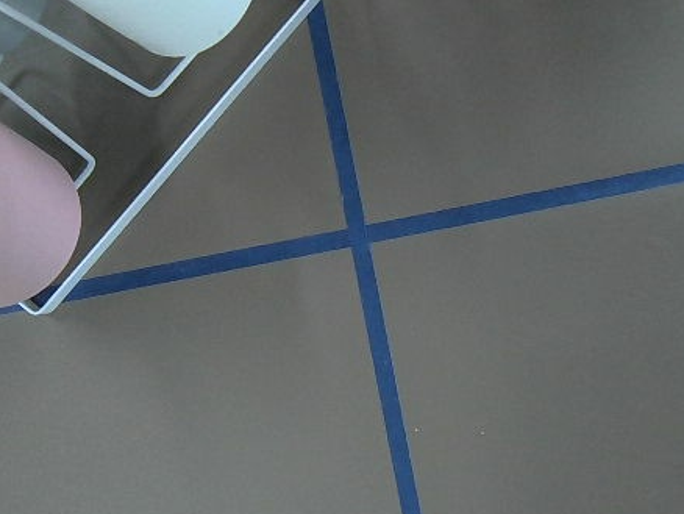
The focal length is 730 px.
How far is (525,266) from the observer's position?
385 mm

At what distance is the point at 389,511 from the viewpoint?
1.254 feet

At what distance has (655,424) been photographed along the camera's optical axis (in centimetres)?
38.0

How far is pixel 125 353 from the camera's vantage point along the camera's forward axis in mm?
390

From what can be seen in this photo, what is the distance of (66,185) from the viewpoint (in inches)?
12.85

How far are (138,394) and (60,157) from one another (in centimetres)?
13.3

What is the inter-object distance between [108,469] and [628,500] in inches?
11.01

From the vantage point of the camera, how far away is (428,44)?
1.282 ft

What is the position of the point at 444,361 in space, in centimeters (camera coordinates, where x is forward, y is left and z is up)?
(38.4, -5.5, -5.6)

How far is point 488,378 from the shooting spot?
383 mm

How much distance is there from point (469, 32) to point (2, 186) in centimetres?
24.3

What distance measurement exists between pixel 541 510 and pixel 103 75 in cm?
32.9

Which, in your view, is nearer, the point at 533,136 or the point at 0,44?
the point at 0,44

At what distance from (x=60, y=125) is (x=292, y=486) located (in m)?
0.230

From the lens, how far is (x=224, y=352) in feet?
1.274

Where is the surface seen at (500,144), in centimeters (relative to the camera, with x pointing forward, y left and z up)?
(38.8, -8.4, 5.9)

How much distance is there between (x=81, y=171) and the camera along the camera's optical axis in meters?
0.393

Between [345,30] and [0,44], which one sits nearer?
[0,44]

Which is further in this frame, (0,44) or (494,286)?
(494,286)

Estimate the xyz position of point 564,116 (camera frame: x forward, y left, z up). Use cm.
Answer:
(38.7, -11.7, 7.4)

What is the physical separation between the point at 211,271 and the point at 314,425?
10.0 cm
